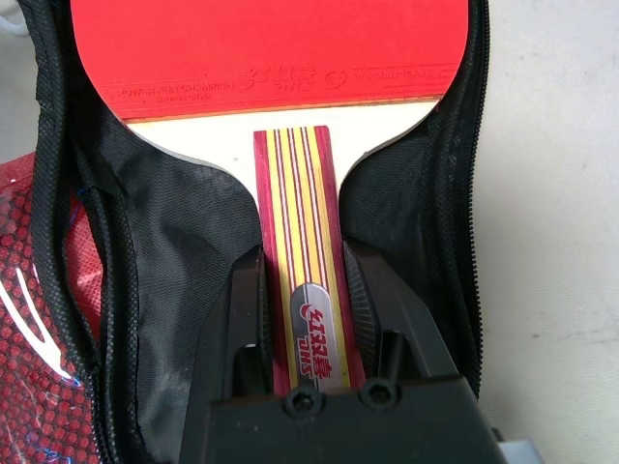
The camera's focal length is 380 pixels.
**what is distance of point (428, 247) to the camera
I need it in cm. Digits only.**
13.5

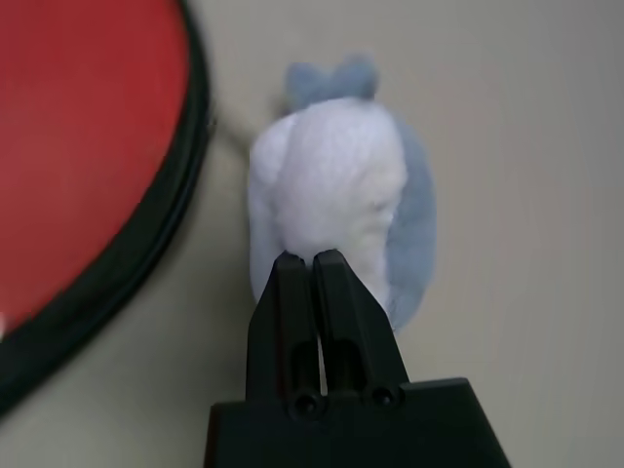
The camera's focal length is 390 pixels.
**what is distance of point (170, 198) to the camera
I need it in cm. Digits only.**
15.2

